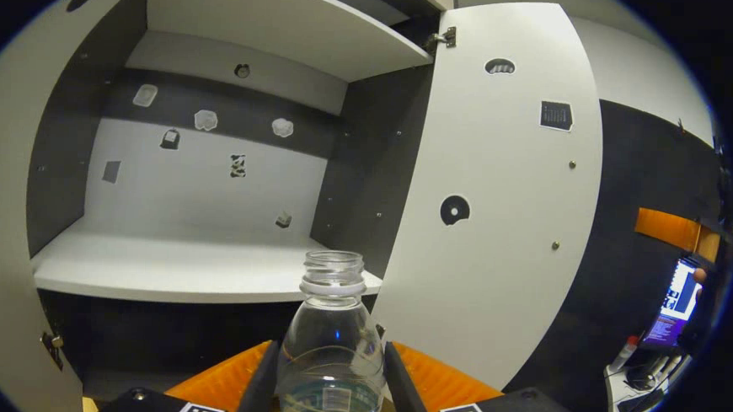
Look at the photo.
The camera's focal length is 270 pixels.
Quick one: depth of the spot at <452, 408> (m)? Round it.

Around 0.07 m

Give the depth of the spot at <476, 226> relative to the camera. Report lengths in m. Round it.

Around 0.28 m

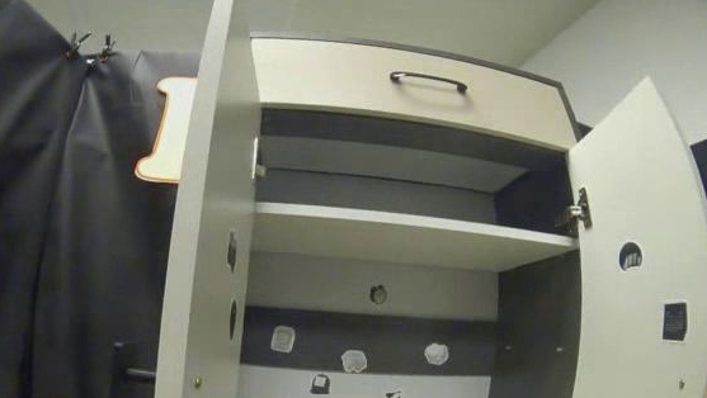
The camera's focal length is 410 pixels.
Quick one: depth of the spot at <267, 223> (m)? Round it.

Around 0.53 m

Give the depth of the spot at <64, 148> relative to the camera. Report lengths in m. Round it.

Around 0.73 m

